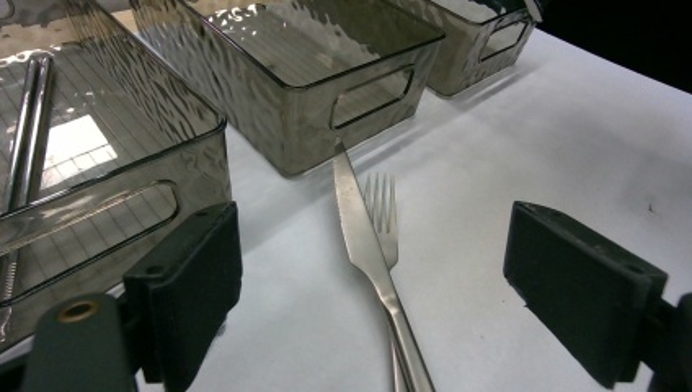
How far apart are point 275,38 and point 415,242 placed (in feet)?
0.909

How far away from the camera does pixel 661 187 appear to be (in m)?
0.313

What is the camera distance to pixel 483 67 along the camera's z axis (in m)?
0.363

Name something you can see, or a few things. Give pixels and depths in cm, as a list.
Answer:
- knife [359, 224]: 21.6 cm
- fork [381, 213]: 24.8 cm

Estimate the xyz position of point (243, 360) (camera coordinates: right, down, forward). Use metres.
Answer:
(-0.051, 0.081, 0.175)

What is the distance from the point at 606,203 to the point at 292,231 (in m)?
0.255

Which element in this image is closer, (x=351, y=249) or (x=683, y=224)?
(x=351, y=249)

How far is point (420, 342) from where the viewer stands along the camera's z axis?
0.634ft

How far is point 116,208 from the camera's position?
217mm

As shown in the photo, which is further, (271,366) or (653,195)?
(653,195)

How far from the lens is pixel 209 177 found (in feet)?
0.608

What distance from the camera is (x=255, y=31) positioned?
1.266 feet

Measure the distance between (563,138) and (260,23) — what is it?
343mm

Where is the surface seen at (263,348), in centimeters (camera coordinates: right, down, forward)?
(-4.2, 7.7, 17.9)

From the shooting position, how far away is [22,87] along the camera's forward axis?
0.277 meters

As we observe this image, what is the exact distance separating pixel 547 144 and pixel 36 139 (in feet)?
1.348

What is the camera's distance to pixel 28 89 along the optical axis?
268 mm

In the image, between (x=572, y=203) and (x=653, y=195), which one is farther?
(x=653, y=195)
